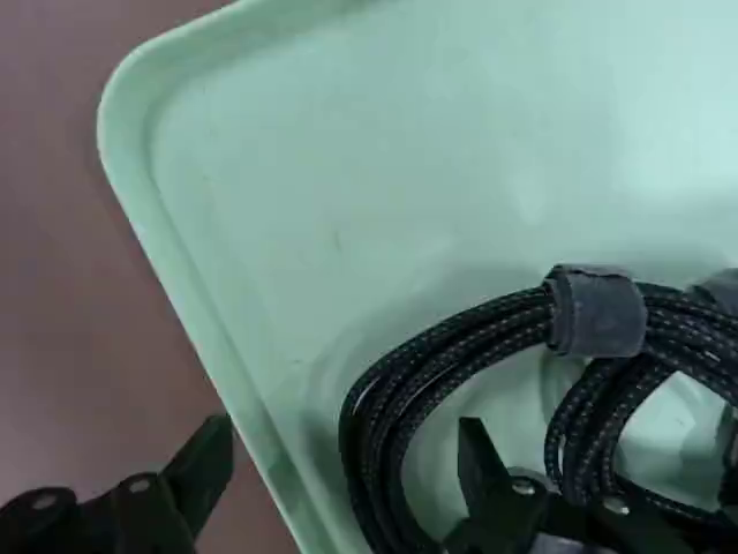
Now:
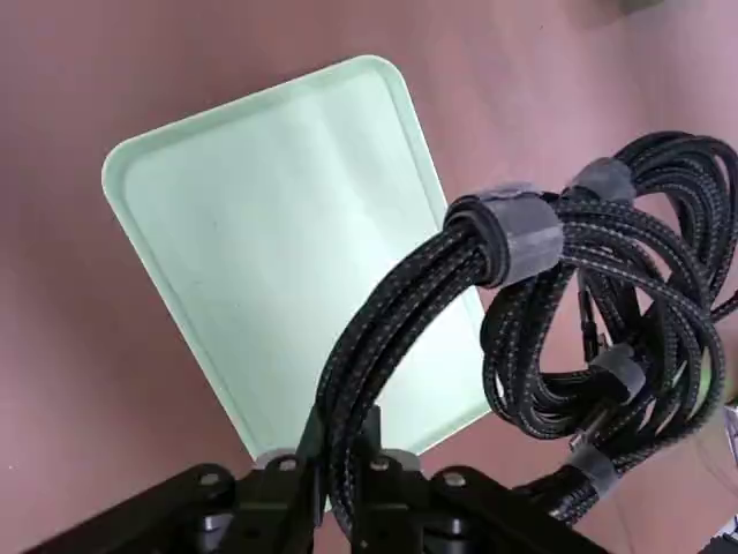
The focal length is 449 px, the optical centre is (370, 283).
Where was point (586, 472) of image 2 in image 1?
moved
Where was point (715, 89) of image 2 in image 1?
out of view
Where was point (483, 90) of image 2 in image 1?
out of view
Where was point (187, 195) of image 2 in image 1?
[281, 171]
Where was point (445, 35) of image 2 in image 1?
out of view
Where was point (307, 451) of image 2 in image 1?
on the gripper
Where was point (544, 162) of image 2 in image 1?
out of view
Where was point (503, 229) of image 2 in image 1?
moved
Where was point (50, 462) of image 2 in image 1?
out of view
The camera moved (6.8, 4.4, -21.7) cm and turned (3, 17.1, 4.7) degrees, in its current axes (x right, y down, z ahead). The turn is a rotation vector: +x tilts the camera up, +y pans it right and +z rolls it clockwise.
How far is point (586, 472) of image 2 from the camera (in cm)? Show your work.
In image 1: it moved, so can't triangulate
Depth by eye ≈ 16.2 cm
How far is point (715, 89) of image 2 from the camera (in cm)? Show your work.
In image 1: out of view, so can't triangulate
Depth by eye ≈ 53.2 cm
